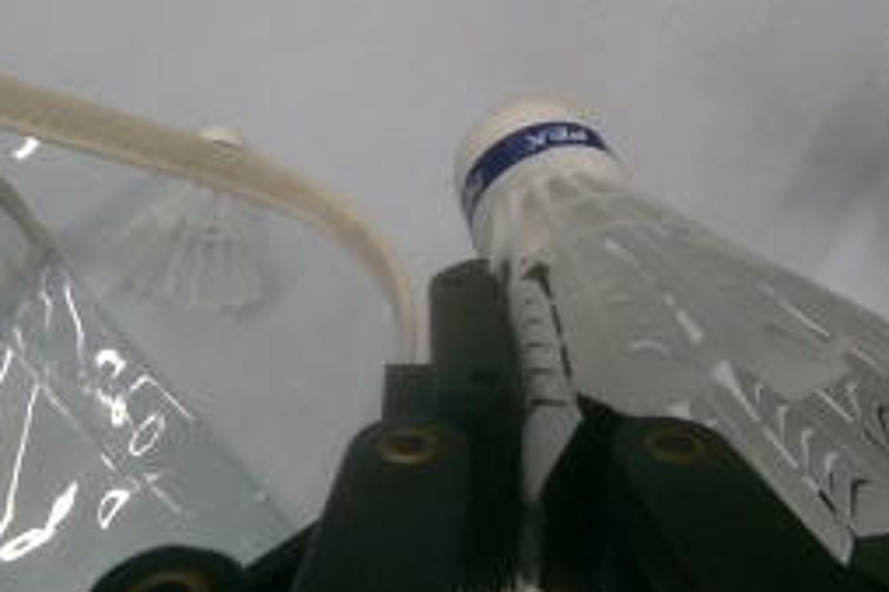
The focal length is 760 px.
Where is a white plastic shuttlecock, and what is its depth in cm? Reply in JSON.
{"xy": [190, 250], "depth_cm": 34.3}
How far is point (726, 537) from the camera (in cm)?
6.0
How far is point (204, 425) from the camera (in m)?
0.325
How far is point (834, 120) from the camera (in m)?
0.464
